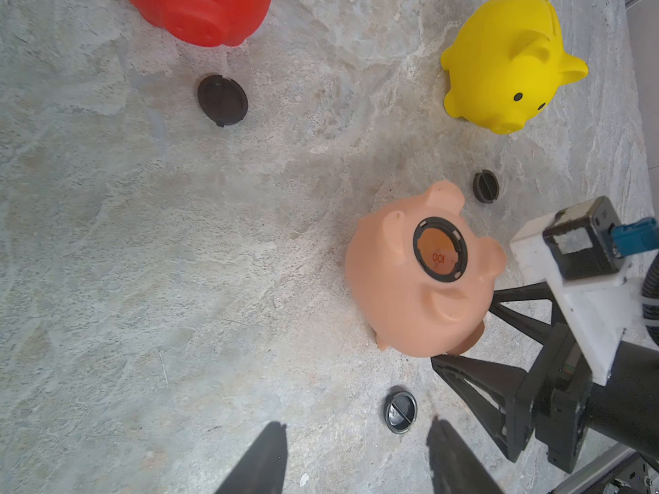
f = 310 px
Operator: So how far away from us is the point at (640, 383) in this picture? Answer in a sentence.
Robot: In camera coordinates, the point at (640, 383) has a depth of 15.7cm.
